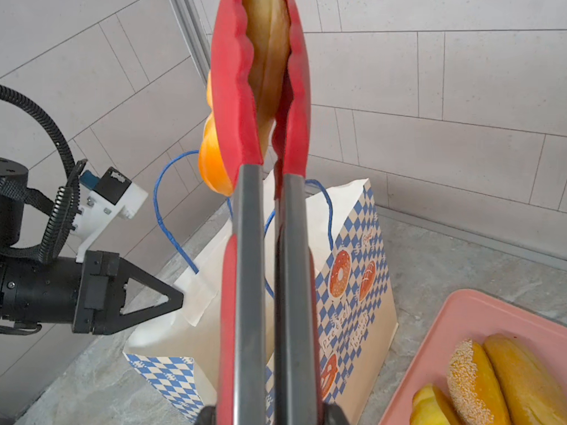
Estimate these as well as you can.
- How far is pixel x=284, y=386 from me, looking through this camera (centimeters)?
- 7.9 cm.
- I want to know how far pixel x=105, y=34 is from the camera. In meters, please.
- 0.666 m.
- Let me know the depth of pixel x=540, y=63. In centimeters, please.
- 47.2 cm.
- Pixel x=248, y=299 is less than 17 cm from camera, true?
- Yes.
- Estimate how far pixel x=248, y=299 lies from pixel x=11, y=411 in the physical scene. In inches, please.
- 34.4 in.
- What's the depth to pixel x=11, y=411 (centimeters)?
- 69.8 cm.
